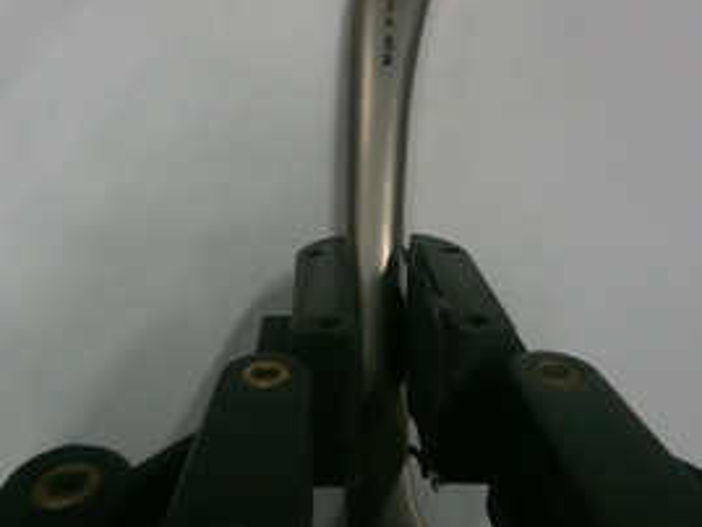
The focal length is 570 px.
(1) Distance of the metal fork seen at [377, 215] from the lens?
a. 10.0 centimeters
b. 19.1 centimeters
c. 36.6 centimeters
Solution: a
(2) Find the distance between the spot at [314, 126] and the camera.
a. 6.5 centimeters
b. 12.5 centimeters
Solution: b
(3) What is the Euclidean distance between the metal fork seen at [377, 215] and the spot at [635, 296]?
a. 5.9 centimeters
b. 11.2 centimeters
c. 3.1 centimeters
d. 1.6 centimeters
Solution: a
